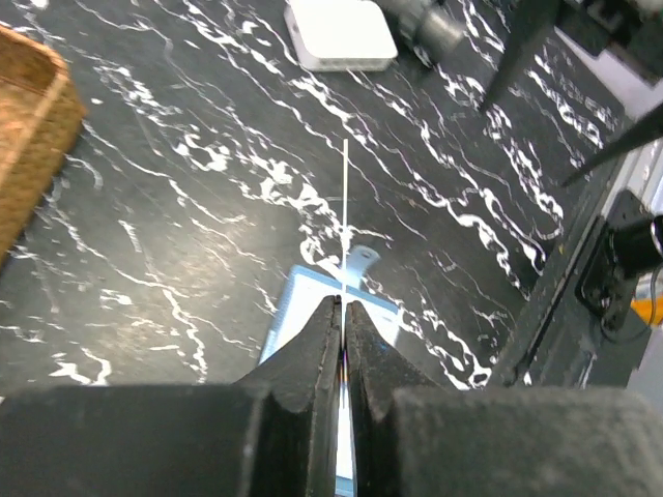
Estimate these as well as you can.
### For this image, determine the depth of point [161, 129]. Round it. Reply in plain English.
Point [161, 129] sits about 38 cm away.

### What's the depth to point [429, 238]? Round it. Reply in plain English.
About 44 cm from the camera.

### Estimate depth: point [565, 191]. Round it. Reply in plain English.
Looks like 54 cm.

